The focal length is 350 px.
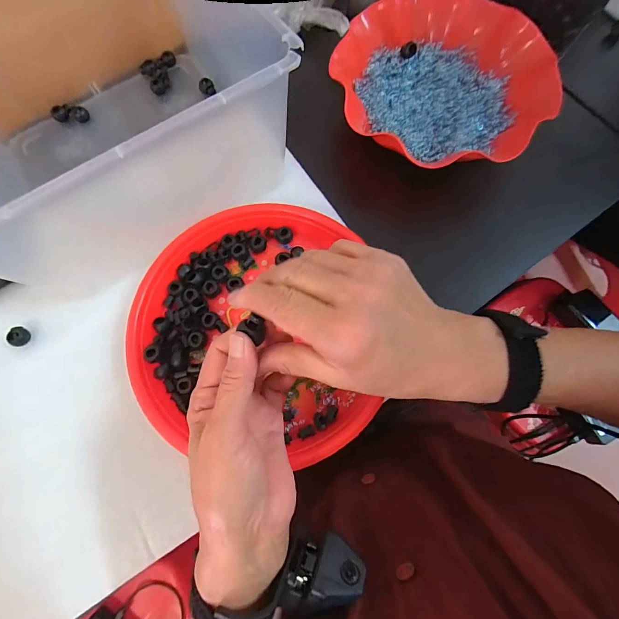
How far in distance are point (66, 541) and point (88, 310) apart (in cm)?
20.2

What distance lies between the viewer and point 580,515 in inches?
8.19

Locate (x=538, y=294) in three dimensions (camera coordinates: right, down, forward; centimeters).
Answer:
(44.4, -3.0, 65.9)

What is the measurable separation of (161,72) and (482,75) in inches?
15.40

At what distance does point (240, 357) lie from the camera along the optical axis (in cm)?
20.2

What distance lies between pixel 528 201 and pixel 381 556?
396 mm

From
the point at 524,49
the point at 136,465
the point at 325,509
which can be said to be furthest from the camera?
the point at 524,49

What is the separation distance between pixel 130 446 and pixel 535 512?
0.328 m

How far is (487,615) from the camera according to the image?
0.583 feet

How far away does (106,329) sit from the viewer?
1.153ft

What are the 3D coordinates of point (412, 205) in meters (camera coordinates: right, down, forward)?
(0.152, -0.152, 0.499)

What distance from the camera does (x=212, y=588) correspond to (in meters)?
0.197

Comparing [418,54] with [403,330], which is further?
[418,54]

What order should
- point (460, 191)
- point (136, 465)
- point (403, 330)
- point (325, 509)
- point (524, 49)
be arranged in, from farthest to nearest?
point (460, 191), point (524, 49), point (136, 465), point (325, 509), point (403, 330)

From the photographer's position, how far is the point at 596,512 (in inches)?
8.07

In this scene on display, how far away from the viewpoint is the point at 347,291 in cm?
17.1

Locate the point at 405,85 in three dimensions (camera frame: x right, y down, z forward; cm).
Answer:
(11.3, -26.4, 39.7)

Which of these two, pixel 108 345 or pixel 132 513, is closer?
pixel 132 513

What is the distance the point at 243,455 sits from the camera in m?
0.193

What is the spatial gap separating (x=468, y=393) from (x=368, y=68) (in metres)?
0.374

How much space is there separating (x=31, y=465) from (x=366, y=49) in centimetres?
54.0

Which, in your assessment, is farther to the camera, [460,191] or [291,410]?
[460,191]

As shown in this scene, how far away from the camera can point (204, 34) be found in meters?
0.430
